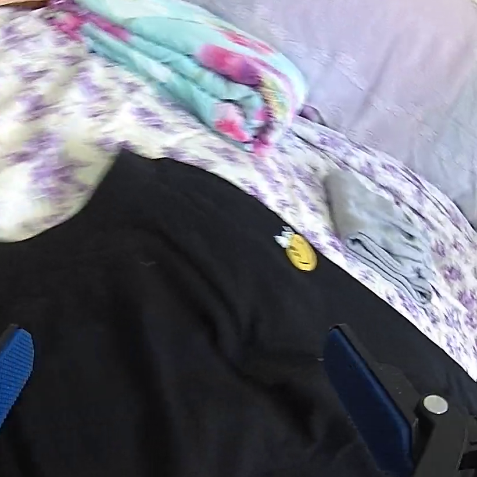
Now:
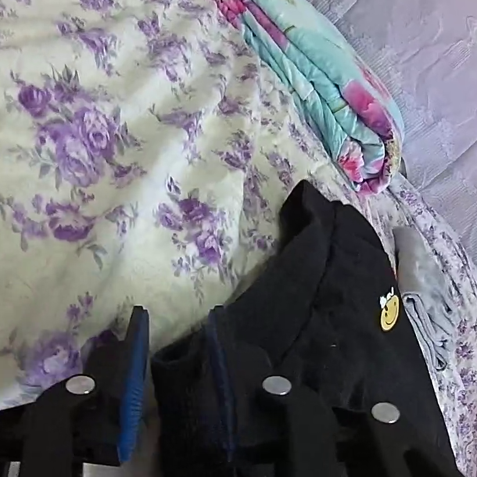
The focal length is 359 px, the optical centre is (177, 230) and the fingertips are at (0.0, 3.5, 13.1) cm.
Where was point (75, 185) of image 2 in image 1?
out of view
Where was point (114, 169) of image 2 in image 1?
out of view
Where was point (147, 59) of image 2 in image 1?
out of view
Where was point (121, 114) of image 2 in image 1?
out of view
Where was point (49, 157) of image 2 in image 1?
out of view
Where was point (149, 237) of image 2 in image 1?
out of view
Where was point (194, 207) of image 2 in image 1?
out of view
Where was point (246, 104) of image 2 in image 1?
[57, 103]
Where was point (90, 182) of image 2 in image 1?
out of view
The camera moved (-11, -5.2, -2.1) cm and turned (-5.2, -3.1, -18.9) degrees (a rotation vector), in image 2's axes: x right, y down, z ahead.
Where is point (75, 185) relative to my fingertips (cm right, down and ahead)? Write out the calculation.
In image 1: out of view, so can't triangulate
Depth ~ 14.6 cm
Right of the camera ~ -4.3 cm
Down from the camera ~ -1.9 cm
Offset = (right, down, depth) - fingertips = (-4.3, -1.9, 14.6) - (0.0, 3.5, 13.1) = (-4.3, -5.4, 1.5) cm
Between the fingers? no
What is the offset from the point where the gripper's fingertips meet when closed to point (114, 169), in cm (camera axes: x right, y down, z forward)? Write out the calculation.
In image 1: out of view, so can't triangulate
Depth ~ 17.0 cm
Right of the camera = (x - centre x) * depth / focal length = (114 - 177) * 17.0 / 359 = -3.0 cm
Down from the camera = (y - centre y) * depth / focal length = (169 - 230) * 17.0 / 359 = -2.9 cm
Offset = (right, down, depth) - fingertips = (-3.0, -2.9, 17.0) - (0.0, 3.5, 13.1) = (-3.0, -6.4, 3.9) cm
Between the fingers? no
